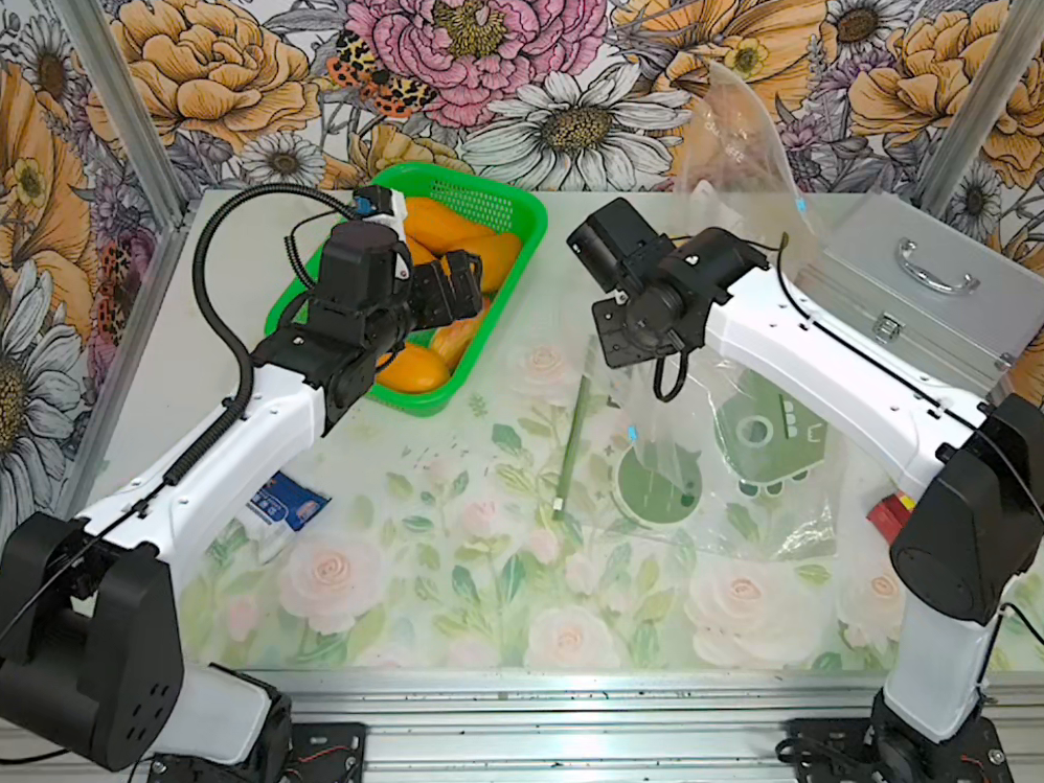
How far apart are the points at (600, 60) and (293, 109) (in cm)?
44.4
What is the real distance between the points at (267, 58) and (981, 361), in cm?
95.7
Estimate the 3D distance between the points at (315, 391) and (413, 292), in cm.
19.3
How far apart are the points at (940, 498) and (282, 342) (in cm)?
47.0
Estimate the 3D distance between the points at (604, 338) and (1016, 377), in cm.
67.7
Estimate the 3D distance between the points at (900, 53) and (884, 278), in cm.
35.0
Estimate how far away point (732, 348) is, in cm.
58.0
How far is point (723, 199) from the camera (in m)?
1.000
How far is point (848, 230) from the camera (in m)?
0.991
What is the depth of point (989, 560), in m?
0.478
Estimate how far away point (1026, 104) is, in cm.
105.1
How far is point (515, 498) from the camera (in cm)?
93.4
